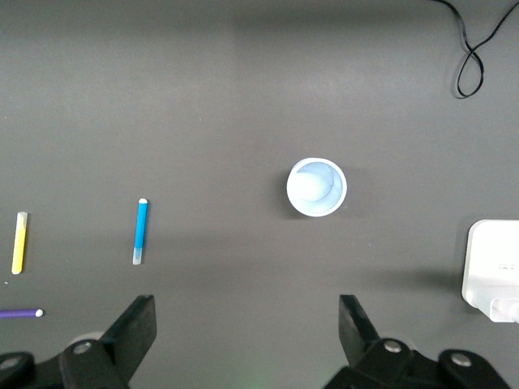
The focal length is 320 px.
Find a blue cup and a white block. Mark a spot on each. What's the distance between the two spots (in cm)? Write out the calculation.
Blue cup: at (316, 186), depth ≈ 55.2 cm
White block: at (492, 271), depth ≈ 56.4 cm
Offset in the image plane ≈ 35.8 cm
Depth offset = 56.4 - 55.2 = 1.2 cm
Straight-line distance = sqrt(offset in the image plane^2 + depth offset^2) = sqrt(35.8^2 + 1.2^2) = 35.8 cm
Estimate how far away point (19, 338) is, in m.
0.663
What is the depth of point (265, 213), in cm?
58.7
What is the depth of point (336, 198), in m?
0.499
